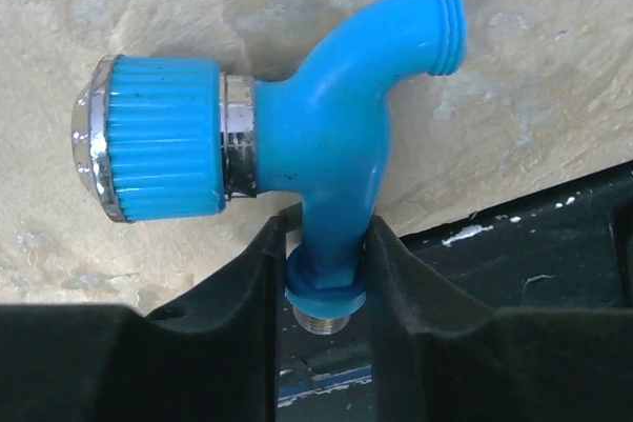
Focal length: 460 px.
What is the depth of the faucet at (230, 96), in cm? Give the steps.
True span ≈ 6.4 cm
Endpoints: (134, 57), (386, 160)
Span in pixels = sqrt((386 - 134)^2 + (160 - 57)^2) = 272 px
Distance = focal length * true span / span in pixels = 460 * 6.4 / 272 = 10.8 cm
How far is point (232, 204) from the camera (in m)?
0.145
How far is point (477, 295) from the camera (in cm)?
16.7
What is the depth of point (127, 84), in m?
0.098
